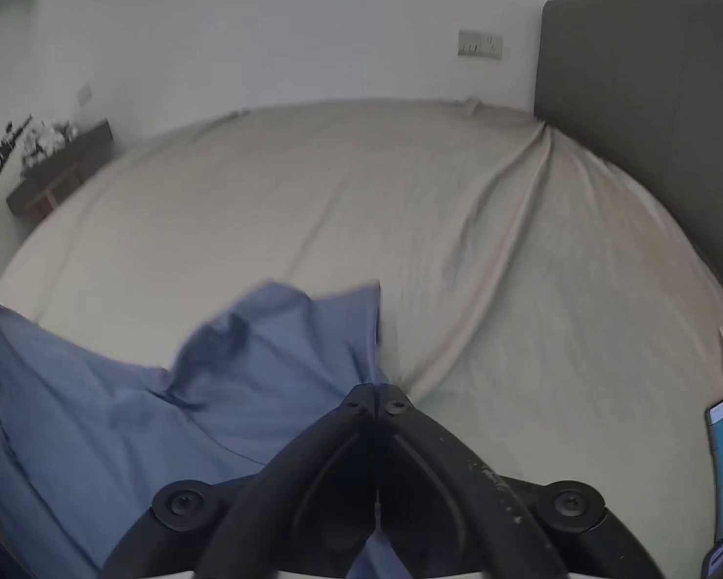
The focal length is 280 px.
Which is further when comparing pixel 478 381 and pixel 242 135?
pixel 242 135

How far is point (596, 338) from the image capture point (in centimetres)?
19.4

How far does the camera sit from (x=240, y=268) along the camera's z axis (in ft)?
0.991

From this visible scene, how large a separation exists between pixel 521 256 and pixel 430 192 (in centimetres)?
16.8

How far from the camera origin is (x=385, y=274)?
27.5 cm

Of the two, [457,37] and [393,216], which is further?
[457,37]

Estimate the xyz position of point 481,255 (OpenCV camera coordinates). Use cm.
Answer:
(12.9, -3.5, 27.9)

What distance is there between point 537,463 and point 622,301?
8.16 inches

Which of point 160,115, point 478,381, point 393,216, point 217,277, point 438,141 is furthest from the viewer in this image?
point 160,115

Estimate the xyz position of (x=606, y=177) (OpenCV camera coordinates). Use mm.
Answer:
(538, -238, 415)

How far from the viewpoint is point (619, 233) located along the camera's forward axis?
28.5 cm

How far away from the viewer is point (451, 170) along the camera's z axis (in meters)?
0.425

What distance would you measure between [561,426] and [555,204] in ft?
1.093

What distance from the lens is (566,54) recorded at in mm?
484

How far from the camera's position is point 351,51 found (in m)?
0.796

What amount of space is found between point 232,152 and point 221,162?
0.055 m

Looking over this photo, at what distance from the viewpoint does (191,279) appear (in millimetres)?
296

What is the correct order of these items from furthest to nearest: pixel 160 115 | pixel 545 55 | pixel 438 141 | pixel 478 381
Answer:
pixel 160 115
pixel 545 55
pixel 438 141
pixel 478 381

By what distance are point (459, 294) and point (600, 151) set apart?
2.264ft

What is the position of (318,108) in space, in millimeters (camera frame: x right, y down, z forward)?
(-171, -659, 870)

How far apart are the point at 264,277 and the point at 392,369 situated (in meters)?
0.169

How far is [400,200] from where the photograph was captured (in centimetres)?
36.9

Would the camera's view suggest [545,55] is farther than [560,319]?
Yes
